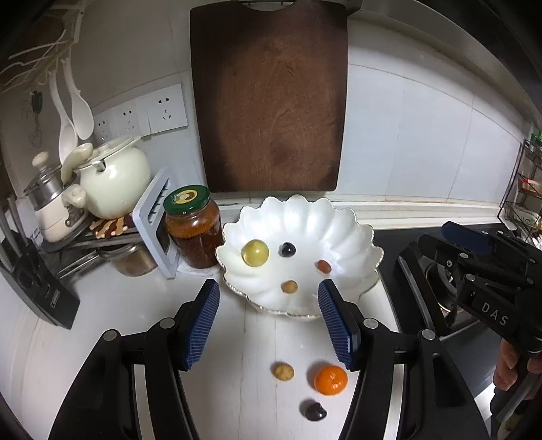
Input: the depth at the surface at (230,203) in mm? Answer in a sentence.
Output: In camera coordinates, the surface at (230,203) has a depth of 487 millimeters.
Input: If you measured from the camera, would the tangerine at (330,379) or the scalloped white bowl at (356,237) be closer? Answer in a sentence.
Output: Between the tangerine at (330,379) and the scalloped white bowl at (356,237), the lens is nearest to the tangerine.
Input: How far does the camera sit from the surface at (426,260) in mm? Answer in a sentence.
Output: In this image, the depth of the surface at (426,260) is roughly 357 millimeters.
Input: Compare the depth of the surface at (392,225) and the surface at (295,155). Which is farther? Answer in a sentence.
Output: Ranking the surface at (392,225) and the surface at (295,155) by depth, the farther comes out as the surface at (392,225).
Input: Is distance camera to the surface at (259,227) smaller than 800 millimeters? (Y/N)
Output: Y
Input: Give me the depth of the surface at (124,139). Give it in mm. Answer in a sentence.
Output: The distance between the lens and the surface at (124,139) is 287 millimeters.
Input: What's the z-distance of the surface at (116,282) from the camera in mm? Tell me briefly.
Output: The surface at (116,282) is at a depth of 368 millimeters.
